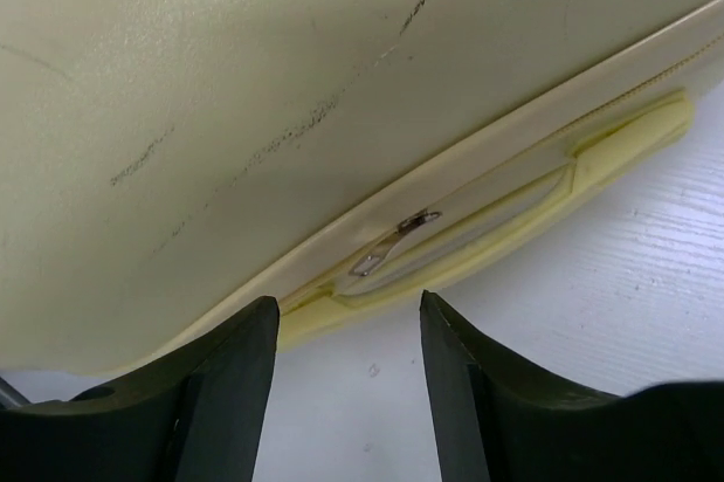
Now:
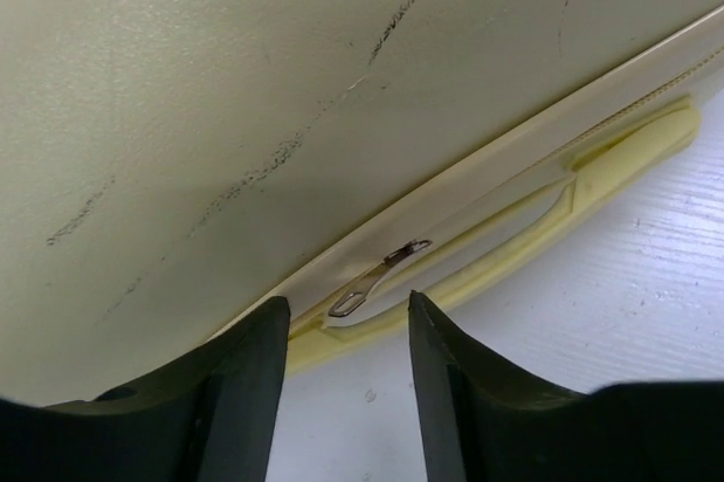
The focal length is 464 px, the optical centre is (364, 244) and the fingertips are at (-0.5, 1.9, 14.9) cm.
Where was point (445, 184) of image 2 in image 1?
[455, 156]
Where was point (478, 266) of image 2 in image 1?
[483, 241]
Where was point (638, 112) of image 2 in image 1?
[635, 101]
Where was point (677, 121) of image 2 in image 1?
[672, 112]
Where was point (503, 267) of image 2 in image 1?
[506, 242]
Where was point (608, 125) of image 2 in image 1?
[608, 109]
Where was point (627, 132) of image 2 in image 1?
[625, 122]
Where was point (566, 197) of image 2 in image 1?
[566, 180]
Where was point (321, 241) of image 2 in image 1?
[341, 204]
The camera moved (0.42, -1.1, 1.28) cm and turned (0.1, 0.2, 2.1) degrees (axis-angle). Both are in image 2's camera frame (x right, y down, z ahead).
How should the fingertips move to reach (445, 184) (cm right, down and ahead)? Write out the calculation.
Match in image 1: (455, 156)
Lens distortion: small
Without the rotation = (455, 156) rotated by (-0.1, -0.2, -2.1) degrees = (450, 154)
Disparity in y = 154 - 184 = -30 px
Pixels from centre = 154 - 244 = -90 px
Depth = (focal length * move down - pixels from centre * move ahead) / disparity = (464 * (-1.1) - (-90) * 1.28) / (-30) = (-510.4 - (-115.2)) / (-30) = -395.2 / (-30) = 13.2 cm
Right of the camera = (x - centre x) * depth / focal length = (445 - 364) * 13.2 / 464 = 2.3 cm
Down from the camera = (y - centre y) * depth / focal length = (184 - 244) * 13.2 / 464 = -1.7 cm
Offset = (right, down, depth) - fingertips = (2.3, -1.7, 13.2) - (-0.5, 1.9, 14.9) = (2.8, -3.6, -1.7) cm
If I closed now, would that point be between the fingertips? no
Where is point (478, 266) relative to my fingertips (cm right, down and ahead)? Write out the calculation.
Match in image 1: (483, 241)
Lens distortion: small
Without the rotation = (483, 241) rotated by (-0.1, -0.2, -2.1) degrees = (481, 237)
Disparity in y = 237 - 266 = -29 px
Pixels from centre = 237 - 244 = -7 px
Depth = (focal length * move down - pixels from centre * move ahead) / disparity = (464 * (-1.1) - (-7) * 1.28) / (-29) = (-510.4 - (-8.96)) / (-29) = -501.44 / (-29) = 17.3 cm
Right of the camera = (x - centre x) * depth / focal length = (478 - 364) * 17.3 / 464 = 4.3 cm
Down from the camera = (y - centre y) * depth / focal length = (266 - 244) * 17.3 / 464 = 0.8 cm
Offset = (right, down, depth) - fingertips = (4.3, 0.8, 17.3) - (-0.5, 1.9, 14.9) = (4.8, -1.1, 2.4) cm
If I closed now, would that point be between the fingertips? no
